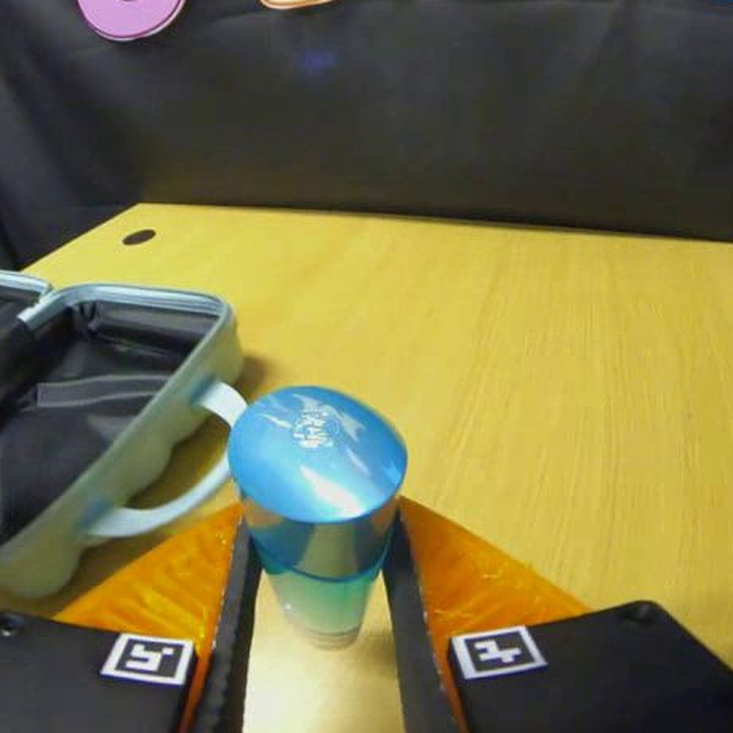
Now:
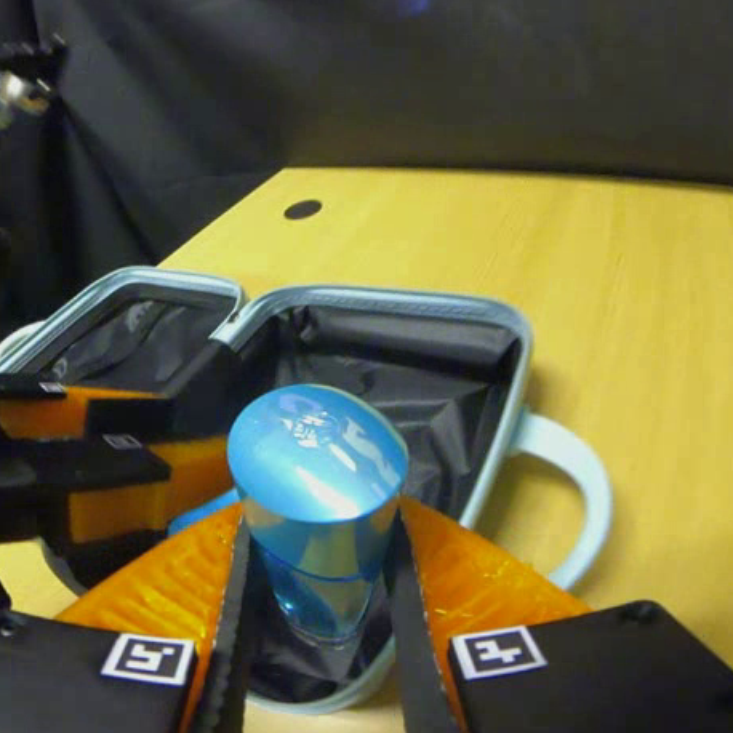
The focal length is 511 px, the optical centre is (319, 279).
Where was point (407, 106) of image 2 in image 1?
[229, 148]
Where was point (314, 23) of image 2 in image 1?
[161, 74]
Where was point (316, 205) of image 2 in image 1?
[150, 234]
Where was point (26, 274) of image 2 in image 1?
out of view
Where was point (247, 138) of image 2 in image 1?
[108, 174]
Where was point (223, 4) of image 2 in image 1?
[95, 52]
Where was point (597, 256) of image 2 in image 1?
[357, 277]
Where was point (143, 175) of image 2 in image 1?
[21, 200]
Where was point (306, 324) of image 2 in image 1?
[93, 315]
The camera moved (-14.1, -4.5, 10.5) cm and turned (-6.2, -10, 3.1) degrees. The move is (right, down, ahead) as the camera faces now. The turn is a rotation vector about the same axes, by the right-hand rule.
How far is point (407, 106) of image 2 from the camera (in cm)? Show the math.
In image 1: (229, 148)
Lens distortion: too large to triangulate
Estimated depth ~ 64.9 cm
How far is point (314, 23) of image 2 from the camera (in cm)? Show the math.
In image 1: (161, 74)
Lens distortion: too large to triangulate
Estimated depth ~ 60.9 cm
